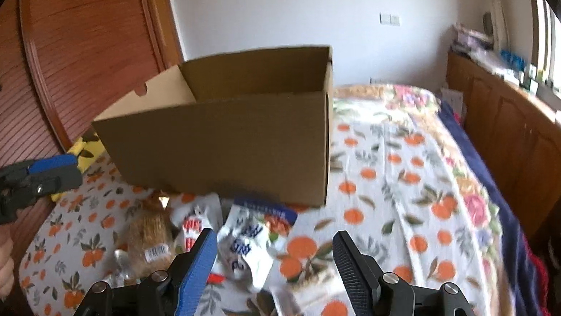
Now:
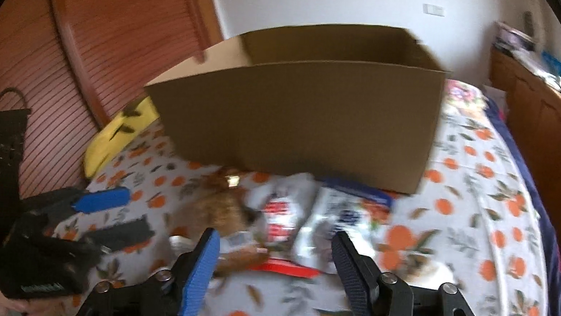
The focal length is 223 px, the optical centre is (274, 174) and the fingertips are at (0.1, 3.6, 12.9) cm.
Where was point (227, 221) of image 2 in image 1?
[152, 236]
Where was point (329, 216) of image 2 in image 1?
[235, 230]
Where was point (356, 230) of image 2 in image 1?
[258, 242]
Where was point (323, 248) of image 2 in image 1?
[227, 257]
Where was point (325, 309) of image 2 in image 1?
[229, 309]
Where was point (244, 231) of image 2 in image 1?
[164, 244]
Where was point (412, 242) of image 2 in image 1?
[315, 251]
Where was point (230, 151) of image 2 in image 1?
[165, 176]
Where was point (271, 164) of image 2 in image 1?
[196, 186]
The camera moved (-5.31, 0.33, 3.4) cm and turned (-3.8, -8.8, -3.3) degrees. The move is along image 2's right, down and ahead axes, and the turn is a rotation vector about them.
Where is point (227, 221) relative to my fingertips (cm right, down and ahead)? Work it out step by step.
Same point in image 1: (152, 236)
Lens distortion: too large to triangulate
Depth by eye ≈ 17.4 cm
Right of the camera ≈ -3.9 cm
Down from the camera ≈ 3.8 cm
Offset = (right, down, depth) − fingertips = (-3.9, 3.8, 17.4) − (0.1, 3.6, 12.9) = (-4.0, 0.2, 4.5) cm
Between the fingers? no
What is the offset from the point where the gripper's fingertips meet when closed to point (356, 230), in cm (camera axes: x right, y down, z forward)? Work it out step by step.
Same point in image 1: (258, 242)
Lens distortion: too large to triangulate
Depth by eye ≈ 15.7 cm
Right of the camera ≈ 6.2 cm
Down from the camera ≈ 4.2 cm
Offset = (right, down, depth) − fingertips = (6.2, 4.2, 15.7) − (0.1, 3.6, 12.9) = (6.1, 0.6, 2.8) cm
Between the fingers? no
